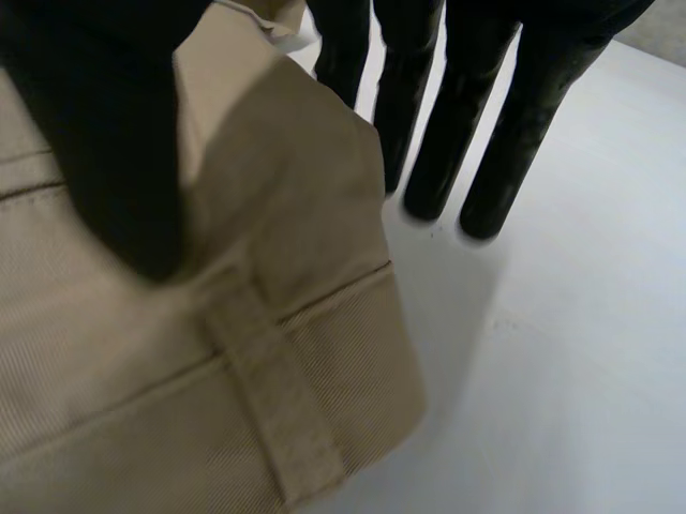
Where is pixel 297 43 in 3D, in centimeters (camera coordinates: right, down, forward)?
(-4.3, -21.8, 43.5)

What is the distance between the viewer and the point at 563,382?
0.917 ft

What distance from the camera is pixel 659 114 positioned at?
1.463 feet

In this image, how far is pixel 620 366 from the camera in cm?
29.1

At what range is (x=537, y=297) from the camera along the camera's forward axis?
1.017 feet

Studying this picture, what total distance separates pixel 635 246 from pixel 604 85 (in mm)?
216

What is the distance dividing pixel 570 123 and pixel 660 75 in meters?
0.175

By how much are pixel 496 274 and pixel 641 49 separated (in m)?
0.419

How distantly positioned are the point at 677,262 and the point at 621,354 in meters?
0.114

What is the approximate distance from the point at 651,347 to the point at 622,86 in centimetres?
31.4

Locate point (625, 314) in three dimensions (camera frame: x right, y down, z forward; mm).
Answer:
(214, 46, 313)

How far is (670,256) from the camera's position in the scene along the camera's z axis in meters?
0.347

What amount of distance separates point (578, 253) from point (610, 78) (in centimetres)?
26.0

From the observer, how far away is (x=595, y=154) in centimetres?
40.0

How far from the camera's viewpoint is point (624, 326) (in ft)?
1.010

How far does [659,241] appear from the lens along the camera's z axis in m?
0.354

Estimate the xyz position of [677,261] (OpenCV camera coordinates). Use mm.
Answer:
(280, 7, 346)

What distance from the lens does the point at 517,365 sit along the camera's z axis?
0.281 meters
